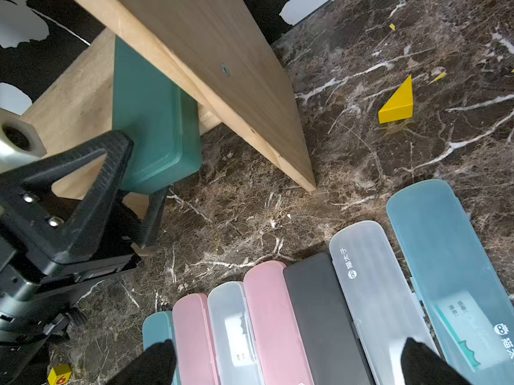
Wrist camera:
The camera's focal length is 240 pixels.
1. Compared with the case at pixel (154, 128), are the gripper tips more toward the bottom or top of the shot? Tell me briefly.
The gripper tips are closer to the bottom edge than the case at pixel (154, 128).
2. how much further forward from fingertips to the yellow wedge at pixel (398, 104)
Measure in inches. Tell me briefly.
10.8 inches from the fingertips.
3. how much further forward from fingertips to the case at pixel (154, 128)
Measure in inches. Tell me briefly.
4.4 inches from the fingertips.
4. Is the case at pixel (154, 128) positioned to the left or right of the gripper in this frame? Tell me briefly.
Left!
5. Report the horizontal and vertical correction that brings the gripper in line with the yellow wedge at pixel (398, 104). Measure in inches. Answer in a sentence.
The move is 5.7 inches to the right and 2.8 inches up.
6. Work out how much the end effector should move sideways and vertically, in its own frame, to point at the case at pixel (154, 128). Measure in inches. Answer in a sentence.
Move the gripper 3.7 inches to the left and 2.6 inches up.
